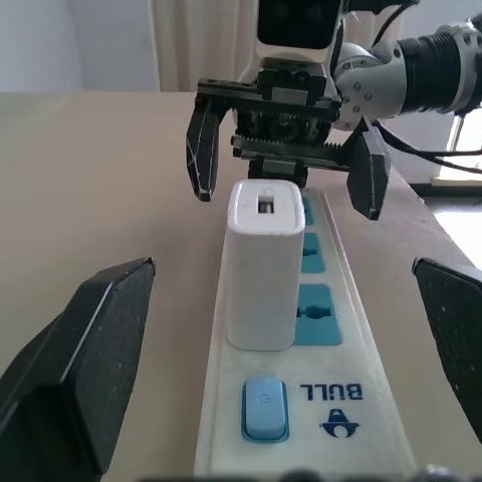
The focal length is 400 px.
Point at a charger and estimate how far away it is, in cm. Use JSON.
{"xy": [266, 265], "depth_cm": 11.6}
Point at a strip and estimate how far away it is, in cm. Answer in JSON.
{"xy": [325, 403], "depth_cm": 11.6}
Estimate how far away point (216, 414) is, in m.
0.110
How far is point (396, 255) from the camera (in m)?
0.240
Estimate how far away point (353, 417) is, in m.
0.112
